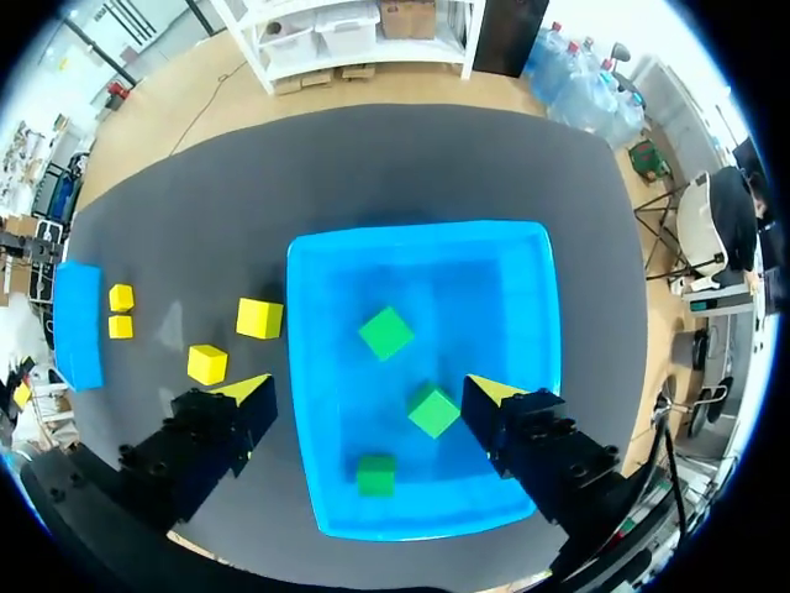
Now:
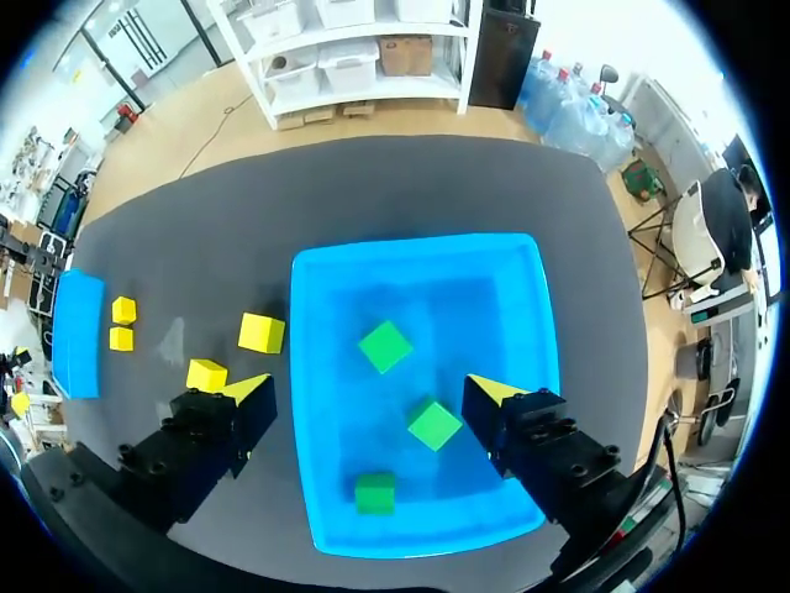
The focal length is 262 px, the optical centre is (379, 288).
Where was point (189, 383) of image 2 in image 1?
[190, 372]
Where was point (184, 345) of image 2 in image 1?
[183, 330]
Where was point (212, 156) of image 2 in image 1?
[207, 125]
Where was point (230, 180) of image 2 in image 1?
[222, 156]
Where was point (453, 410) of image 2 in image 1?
[453, 399]
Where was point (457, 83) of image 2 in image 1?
[461, 48]
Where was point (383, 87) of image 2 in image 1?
[383, 50]
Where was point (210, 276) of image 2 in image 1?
[205, 258]
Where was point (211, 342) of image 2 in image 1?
[210, 326]
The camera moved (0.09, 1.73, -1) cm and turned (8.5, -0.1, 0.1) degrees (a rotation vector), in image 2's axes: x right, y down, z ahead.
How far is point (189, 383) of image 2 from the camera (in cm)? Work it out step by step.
In image 1: (190, 372)
Lens distortion: too large to triangulate
Estimated depth: about 19.5 cm
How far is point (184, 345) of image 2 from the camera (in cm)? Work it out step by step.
In image 1: (183, 330)
Lens distortion: too large to triangulate
Estimated depth: about 23.6 cm
